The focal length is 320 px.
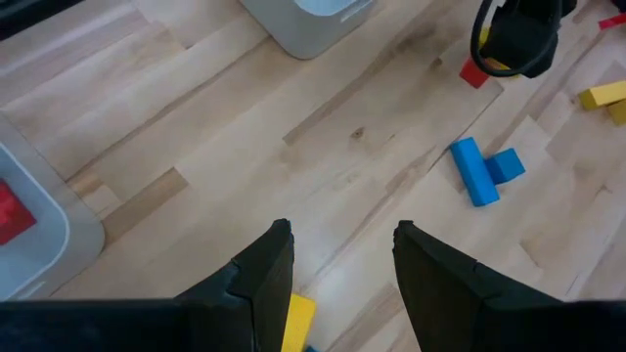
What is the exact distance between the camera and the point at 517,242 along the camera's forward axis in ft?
1.166

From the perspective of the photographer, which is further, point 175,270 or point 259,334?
point 175,270

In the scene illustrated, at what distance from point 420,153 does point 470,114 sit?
3.55 inches

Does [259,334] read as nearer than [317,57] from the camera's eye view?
Yes

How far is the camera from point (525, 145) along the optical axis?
1.274ft

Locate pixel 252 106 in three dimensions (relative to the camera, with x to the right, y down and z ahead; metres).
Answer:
(-0.064, -0.074, 0.321)

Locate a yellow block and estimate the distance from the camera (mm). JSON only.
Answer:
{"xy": [297, 318], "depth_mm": 272}

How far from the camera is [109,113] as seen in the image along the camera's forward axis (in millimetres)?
289

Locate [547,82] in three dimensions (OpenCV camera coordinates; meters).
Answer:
(0.310, -0.129, 0.419)

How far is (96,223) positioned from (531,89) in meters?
0.510

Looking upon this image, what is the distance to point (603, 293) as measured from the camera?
36.5 centimetres

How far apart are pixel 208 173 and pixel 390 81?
22.6 centimetres

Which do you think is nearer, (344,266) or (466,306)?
(466,306)

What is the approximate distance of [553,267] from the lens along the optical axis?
358 millimetres

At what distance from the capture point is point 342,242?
311mm

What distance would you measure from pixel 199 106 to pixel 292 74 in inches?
4.05

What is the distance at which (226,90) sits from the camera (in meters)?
0.319

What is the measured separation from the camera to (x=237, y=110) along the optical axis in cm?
31.6
